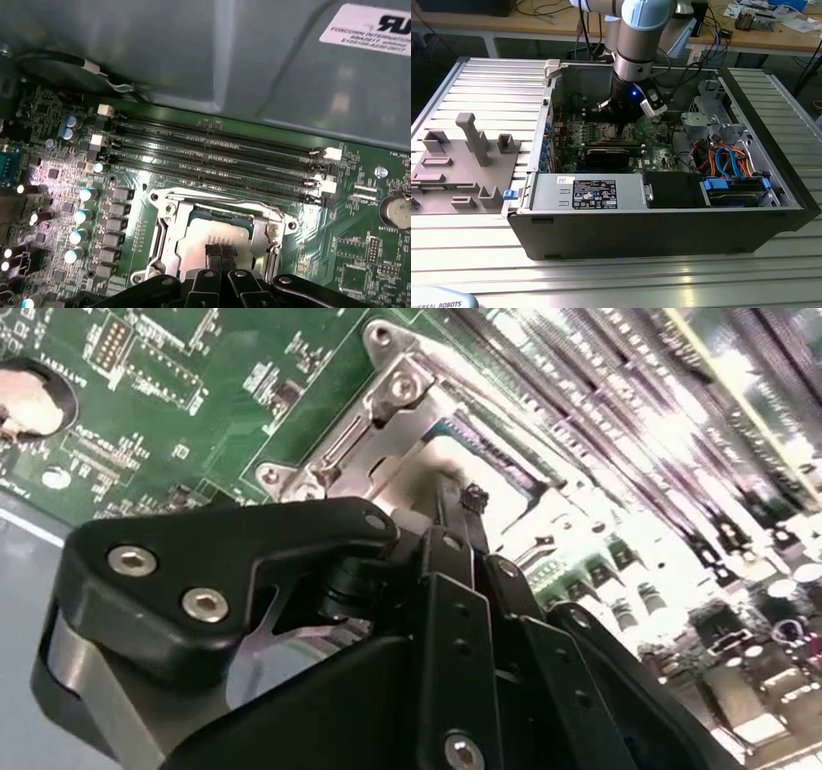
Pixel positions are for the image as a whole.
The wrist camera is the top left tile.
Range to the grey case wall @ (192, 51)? 104 mm
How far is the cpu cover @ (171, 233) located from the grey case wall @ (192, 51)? 113 mm
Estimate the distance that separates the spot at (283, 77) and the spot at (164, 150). 97 mm
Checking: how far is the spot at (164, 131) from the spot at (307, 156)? 98 mm
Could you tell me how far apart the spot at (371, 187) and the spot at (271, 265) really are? 85 mm
